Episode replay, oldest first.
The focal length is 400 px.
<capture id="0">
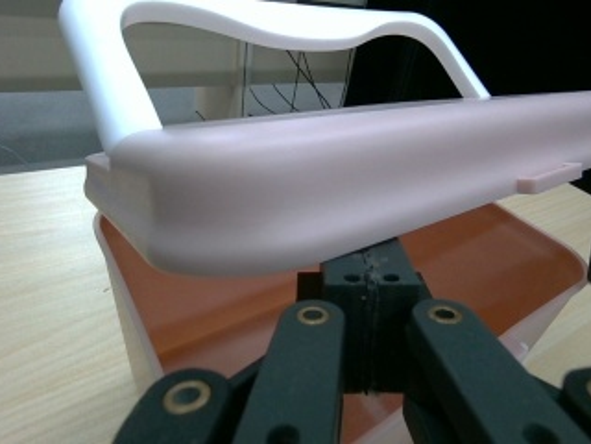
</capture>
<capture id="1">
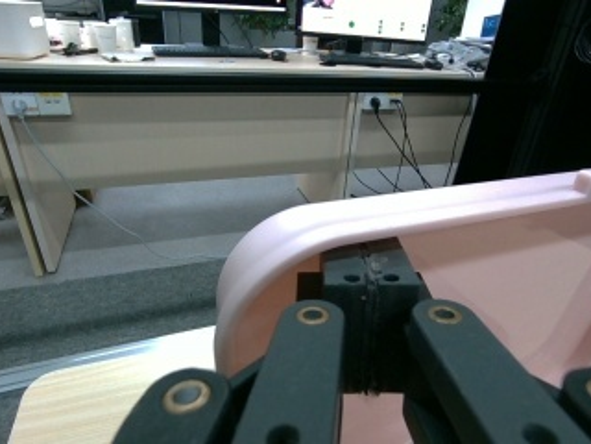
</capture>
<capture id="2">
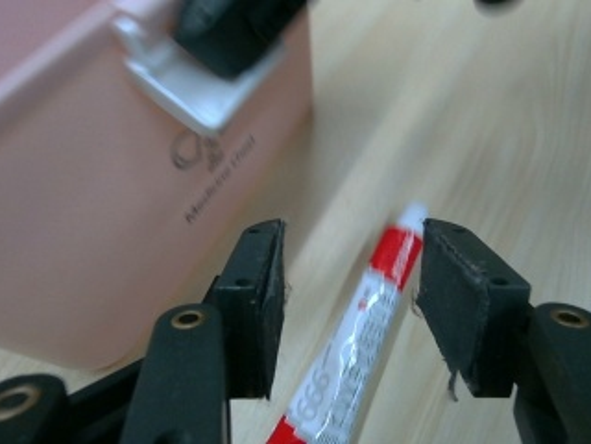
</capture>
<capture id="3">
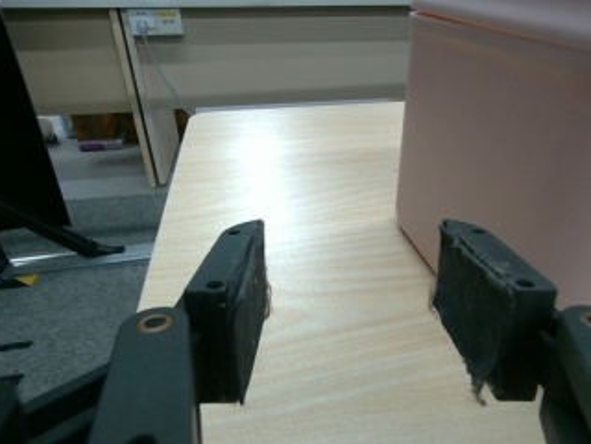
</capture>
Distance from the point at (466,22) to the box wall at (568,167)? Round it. Best guess: 3in.
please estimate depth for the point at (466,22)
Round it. The depth is 6in.
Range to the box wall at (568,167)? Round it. It's about 5in away.
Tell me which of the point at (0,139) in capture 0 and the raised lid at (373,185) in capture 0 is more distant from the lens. The point at (0,139) in capture 0 is farther.
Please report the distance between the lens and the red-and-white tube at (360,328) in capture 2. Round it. About 7in from the camera.
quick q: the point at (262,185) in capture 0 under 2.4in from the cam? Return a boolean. False
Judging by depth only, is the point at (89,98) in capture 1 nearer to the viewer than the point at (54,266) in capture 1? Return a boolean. True
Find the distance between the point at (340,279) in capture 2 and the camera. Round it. Maybe 8in.
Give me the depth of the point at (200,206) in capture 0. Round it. That's 3in.
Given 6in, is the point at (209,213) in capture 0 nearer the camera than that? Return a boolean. True
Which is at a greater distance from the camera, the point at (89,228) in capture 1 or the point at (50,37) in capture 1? I'd go with the point at (89,228) in capture 1.
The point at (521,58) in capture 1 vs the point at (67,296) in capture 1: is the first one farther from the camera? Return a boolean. False
